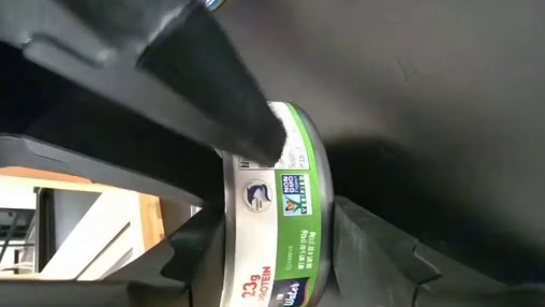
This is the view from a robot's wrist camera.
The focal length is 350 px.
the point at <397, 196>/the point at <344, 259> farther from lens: The point at <397, 196>.
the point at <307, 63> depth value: 18 cm.
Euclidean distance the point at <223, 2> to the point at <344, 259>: 21 cm.
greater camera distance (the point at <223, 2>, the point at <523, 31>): The point at <223, 2>.
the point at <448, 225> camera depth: 12 cm.
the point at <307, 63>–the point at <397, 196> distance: 8 cm.
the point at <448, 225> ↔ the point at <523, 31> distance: 7 cm.
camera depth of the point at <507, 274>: 11 cm.
